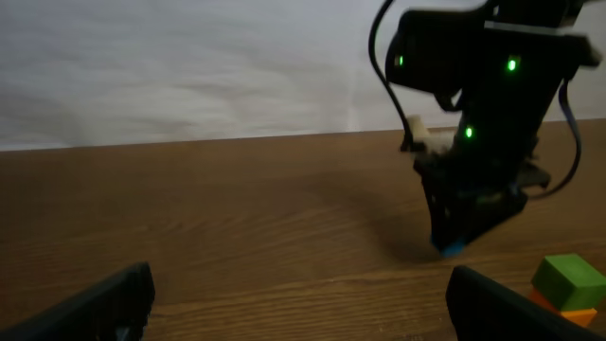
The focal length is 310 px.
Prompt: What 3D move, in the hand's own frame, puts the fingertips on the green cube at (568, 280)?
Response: Go 183 mm to the right, 88 mm down and 97 mm forward.

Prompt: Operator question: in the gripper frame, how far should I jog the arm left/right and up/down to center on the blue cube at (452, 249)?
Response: Aligning the claw with the blue cube at (452, 249) in the gripper's own frame takes 155 mm to the right and 148 mm down.

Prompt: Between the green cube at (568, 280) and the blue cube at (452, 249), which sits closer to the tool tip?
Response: Pretty sure it's the green cube.

